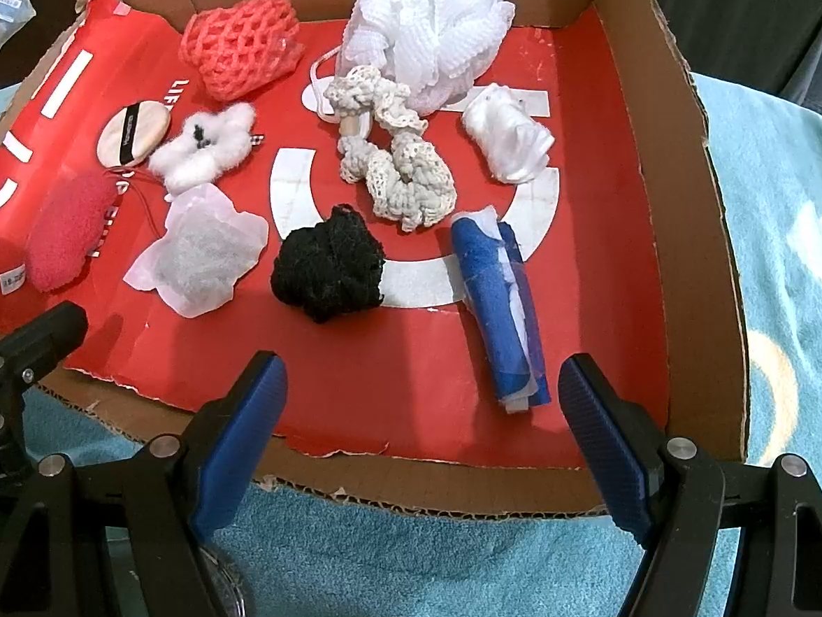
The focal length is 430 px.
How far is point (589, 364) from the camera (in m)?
0.099
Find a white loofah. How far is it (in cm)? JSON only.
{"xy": [431, 19], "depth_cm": 17.4}
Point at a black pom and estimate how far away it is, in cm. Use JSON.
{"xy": [330, 271], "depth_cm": 14.5}
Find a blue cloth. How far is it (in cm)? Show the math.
Position in the image: (498, 310)
Edges: (475, 212), (531, 408)
Apparent size = sqrt((531 - 475)^2 + (408 - 212)^2) = 204 px
Physical size ≈ 7.2 cm
Depth = focal length * physical size / apparent size = 430 * 7.2 / 204 = 15.2 cm
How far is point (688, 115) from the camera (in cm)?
11.8
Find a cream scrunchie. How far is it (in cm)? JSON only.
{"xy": [403, 170], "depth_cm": 17.0}
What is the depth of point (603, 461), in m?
0.078
